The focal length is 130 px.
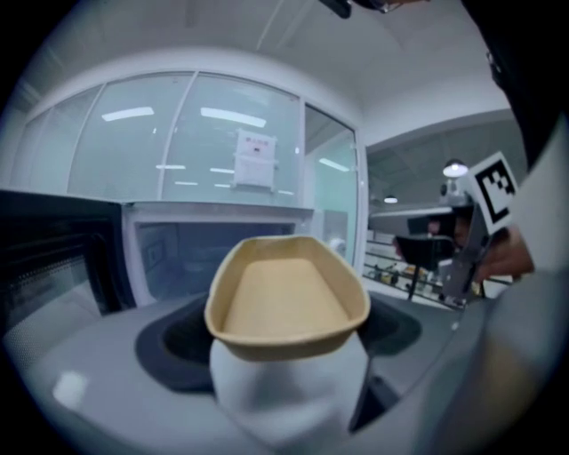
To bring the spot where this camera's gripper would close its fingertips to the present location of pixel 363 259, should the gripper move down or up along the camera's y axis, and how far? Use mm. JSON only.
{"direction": "down", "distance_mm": 364}

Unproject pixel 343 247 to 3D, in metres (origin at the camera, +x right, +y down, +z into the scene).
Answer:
(0.120, 0.041, 0.265)

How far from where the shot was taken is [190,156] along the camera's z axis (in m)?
0.775

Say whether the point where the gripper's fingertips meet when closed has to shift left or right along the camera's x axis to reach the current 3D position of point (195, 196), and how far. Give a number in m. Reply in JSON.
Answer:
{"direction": "left", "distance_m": 0.647}

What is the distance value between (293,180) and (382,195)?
4.685m

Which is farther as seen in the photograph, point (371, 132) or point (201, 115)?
point (371, 132)

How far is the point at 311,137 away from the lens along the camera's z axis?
1.399 metres

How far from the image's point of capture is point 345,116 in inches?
55.18

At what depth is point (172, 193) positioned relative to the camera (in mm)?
747

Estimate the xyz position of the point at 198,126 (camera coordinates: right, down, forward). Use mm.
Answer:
(-665, -772, 766)

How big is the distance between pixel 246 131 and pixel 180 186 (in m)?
0.665

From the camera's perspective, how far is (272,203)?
1.075 metres

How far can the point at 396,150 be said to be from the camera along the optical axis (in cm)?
275.7

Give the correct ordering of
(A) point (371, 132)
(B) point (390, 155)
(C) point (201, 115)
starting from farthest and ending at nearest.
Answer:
1. (B) point (390, 155)
2. (A) point (371, 132)
3. (C) point (201, 115)

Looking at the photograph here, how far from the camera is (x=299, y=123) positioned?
1.123m

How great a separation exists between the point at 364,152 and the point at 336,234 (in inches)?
76.87

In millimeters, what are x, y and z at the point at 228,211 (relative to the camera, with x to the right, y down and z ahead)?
(-90, -25, 200)

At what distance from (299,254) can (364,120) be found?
8.057 ft

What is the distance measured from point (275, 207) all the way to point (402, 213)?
0.188 metres

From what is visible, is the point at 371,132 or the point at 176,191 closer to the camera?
the point at 176,191

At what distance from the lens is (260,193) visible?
1.024 meters

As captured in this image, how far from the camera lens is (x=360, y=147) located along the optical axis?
1.536 meters

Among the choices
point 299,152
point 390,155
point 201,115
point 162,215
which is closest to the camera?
point 162,215

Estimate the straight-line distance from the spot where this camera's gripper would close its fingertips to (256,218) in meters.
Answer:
0.144

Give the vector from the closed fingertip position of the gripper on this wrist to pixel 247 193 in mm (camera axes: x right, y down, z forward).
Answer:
(-303, -319, 873)

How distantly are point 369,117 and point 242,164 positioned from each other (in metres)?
2.005

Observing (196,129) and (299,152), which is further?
(299,152)
